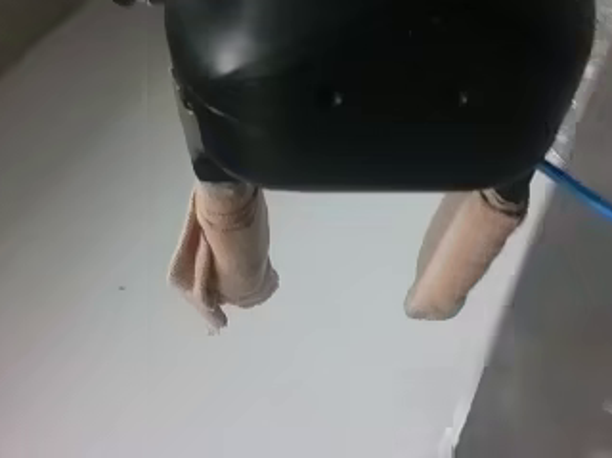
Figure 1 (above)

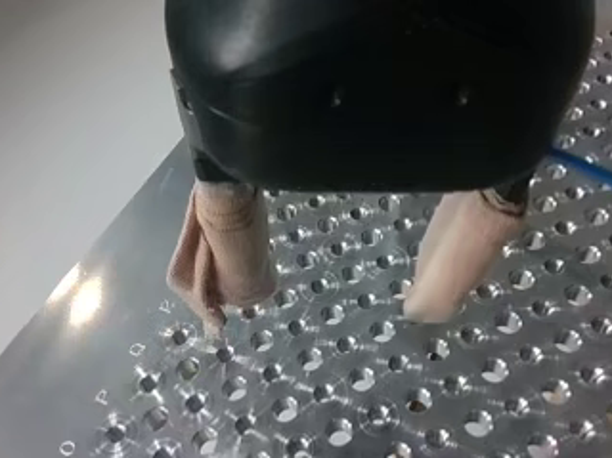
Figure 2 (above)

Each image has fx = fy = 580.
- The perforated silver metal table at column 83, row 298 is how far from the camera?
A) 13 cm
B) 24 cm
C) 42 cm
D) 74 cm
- B) 24 cm
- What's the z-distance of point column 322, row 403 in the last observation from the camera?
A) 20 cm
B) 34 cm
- A) 20 cm
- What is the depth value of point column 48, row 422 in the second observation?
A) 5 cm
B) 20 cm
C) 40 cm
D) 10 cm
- B) 20 cm
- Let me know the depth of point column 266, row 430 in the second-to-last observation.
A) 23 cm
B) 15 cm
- A) 23 cm
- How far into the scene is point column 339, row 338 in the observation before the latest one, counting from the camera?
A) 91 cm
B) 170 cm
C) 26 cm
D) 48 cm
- C) 26 cm
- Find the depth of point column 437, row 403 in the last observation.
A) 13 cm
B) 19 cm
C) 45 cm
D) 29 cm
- B) 19 cm
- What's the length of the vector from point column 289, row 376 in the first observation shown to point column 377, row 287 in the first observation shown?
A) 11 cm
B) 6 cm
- B) 6 cm
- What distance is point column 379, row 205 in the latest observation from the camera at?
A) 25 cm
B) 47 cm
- A) 25 cm
